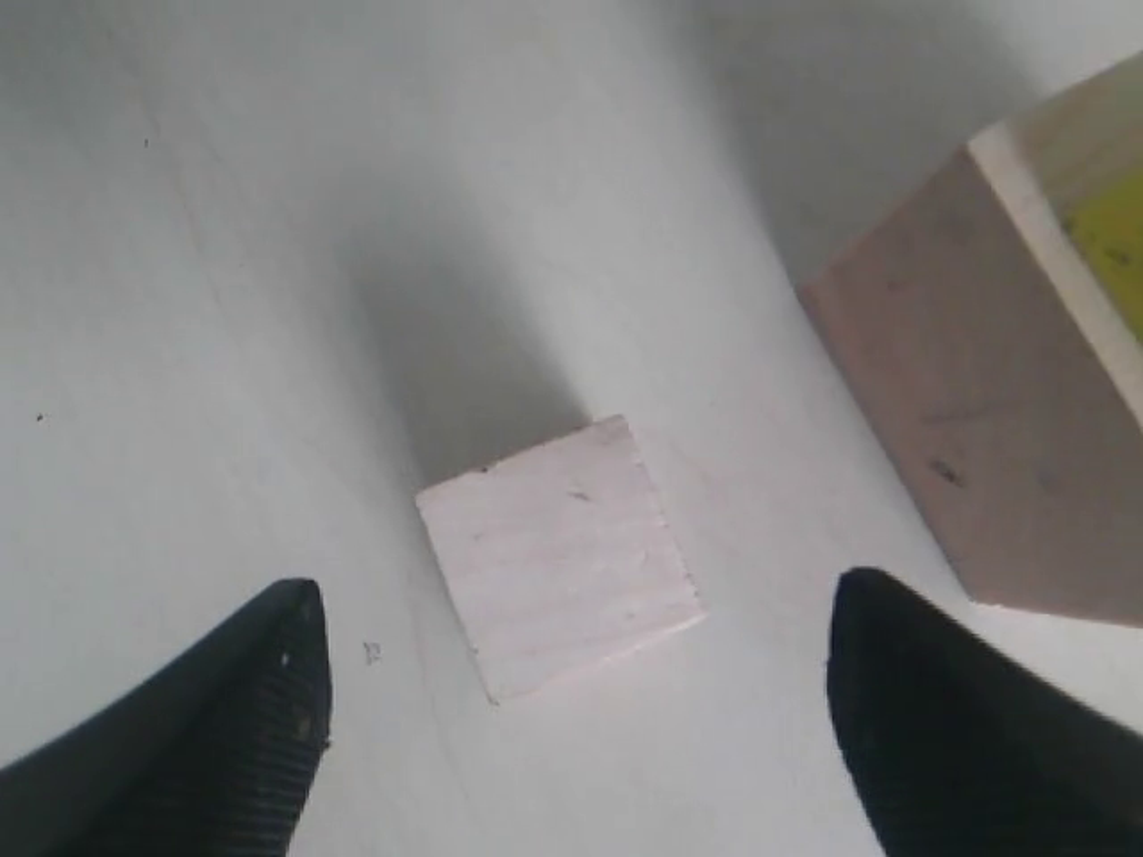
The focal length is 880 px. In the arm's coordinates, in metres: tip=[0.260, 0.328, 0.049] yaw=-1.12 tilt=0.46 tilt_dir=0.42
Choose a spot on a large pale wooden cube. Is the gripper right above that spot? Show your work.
Large pale wooden cube: pixel (561, 563)
Spot straight below the gripper: (570, 607)
Gap right in the image ≈ -0.001 m
Gap up in the image ≈ 0.007 m
Image right, in the arm's axes = (cos(yaw), sin(yaw)) = (cos(-1.12), sin(-1.12)) = (0.436, -0.900)
Image up, in the arm's axes = (-sin(yaw), cos(yaw)) = (0.900, 0.436)
Move = gap right × image right + gap up × image up = -0.001 × (0.436, -0.900) + 0.007 × (0.900, 0.436) = (0.006, 0.004) m
Goal = tip + move = (0.260, 0.328) + (0.006, 0.004) = (0.266, 0.332) m
Length of the move = √(0.006² + 0.004²) = 0.007 m
Lined up (within 0.02 m)? 0.007 < 0.02, so yes
